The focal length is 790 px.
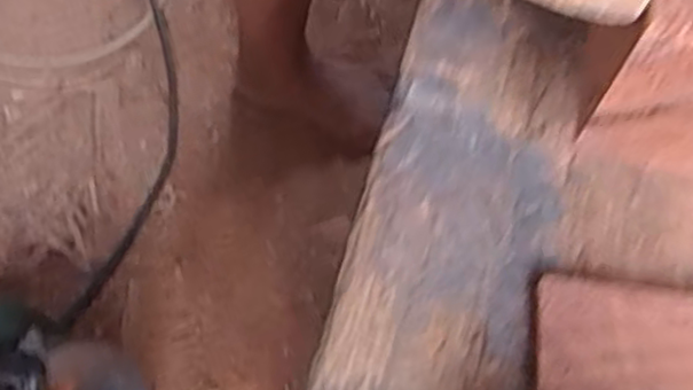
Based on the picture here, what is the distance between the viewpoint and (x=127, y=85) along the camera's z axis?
0.91 metres

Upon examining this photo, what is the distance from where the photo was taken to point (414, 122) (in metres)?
0.23

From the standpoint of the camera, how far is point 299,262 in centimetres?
84.1

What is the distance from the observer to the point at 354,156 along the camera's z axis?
2.939 feet

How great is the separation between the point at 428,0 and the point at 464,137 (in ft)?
0.17

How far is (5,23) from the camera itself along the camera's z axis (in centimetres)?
93.6

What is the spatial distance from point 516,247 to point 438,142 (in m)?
0.04

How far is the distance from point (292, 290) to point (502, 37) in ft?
1.99

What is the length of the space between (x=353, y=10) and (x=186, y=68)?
0.22 meters

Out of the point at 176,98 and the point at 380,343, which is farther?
the point at 176,98

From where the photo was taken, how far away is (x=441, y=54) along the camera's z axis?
0.24m

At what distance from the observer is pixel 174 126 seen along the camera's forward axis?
89.6cm

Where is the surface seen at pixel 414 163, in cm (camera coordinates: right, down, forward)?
(2.0, -0.9, 22.6)

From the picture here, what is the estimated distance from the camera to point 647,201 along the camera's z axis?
225mm

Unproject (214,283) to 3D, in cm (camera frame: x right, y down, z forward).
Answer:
(-13.7, 9.1, 84.4)

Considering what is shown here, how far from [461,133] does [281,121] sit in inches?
28.94

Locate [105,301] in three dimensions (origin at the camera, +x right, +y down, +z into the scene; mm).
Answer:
(-242, 105, 820)

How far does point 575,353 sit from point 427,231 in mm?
49

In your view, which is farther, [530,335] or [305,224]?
[305,224]

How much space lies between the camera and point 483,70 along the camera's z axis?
0.784 ft
